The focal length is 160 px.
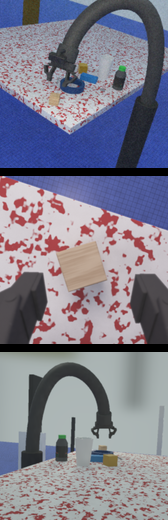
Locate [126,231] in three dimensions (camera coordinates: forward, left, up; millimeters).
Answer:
(168, -43, 29)

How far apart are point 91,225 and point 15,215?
0.077 meters

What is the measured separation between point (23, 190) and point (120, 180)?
713 mm

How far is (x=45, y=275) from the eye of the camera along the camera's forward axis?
17.0 cm

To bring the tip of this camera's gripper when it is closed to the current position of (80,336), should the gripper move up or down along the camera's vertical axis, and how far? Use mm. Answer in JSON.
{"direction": "down", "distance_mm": 65}

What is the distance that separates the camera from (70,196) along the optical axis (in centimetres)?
76.7

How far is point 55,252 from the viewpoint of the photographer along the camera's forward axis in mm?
168

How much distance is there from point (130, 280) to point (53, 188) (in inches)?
27.98

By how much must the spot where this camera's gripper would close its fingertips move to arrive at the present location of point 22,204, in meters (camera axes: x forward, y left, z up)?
(0.068, 0.063, 0.071)

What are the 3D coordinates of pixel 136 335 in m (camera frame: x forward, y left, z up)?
(0.179, -0.057, -0.082)

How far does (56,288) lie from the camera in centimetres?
17.1

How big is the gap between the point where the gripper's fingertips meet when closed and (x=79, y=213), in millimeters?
95

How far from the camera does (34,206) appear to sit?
0.163 meters

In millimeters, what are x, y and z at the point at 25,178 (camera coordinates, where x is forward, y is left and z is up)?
(754, 266, 370)

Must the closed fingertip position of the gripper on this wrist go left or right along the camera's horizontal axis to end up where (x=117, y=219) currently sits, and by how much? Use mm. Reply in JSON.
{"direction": "right", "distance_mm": 31}

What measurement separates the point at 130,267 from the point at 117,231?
3.9 cm

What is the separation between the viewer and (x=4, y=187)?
16.0cm

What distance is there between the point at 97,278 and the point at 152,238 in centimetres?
7.7

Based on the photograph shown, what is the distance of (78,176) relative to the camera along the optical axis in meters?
0.759

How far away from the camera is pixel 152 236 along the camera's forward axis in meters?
0.169

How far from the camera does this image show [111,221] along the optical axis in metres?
0.166

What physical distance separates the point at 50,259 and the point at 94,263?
54 mm
